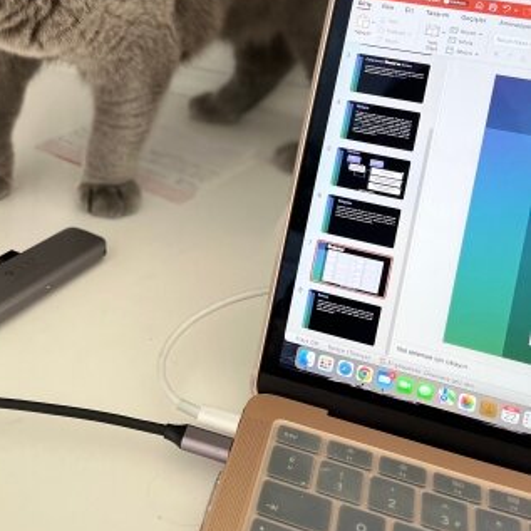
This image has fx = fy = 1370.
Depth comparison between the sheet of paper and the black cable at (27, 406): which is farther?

The sheet of paper.

